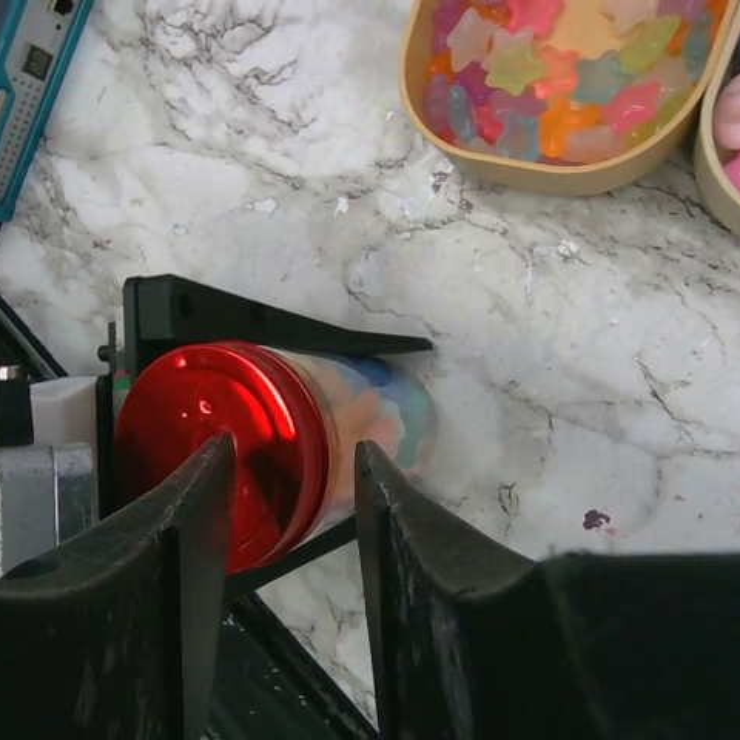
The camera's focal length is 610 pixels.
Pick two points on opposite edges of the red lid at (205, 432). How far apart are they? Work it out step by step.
Physical size ≈ 6.3 cm
Opposite edges: (134, 386), (319, 506)
Size in the image = √((319 − 134)² + (506 − 386)²) = 221 px
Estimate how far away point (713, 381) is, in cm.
21.4
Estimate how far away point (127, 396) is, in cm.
17.5
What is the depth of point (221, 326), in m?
0.20
